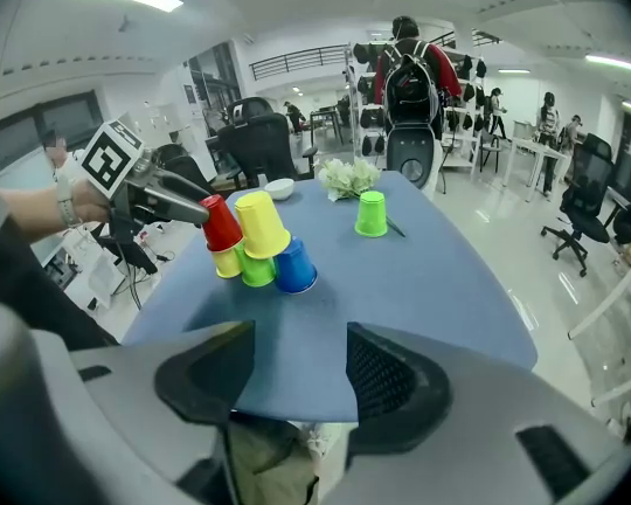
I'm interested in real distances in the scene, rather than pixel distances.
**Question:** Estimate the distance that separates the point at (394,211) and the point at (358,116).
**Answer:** 255 centimetres.

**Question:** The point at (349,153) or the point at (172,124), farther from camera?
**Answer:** The point at (349,153).

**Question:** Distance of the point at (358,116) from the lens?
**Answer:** 212 centimetres.

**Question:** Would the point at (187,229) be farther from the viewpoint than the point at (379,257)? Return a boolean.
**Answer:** True

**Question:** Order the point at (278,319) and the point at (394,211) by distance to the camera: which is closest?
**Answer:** The point at (278,319).

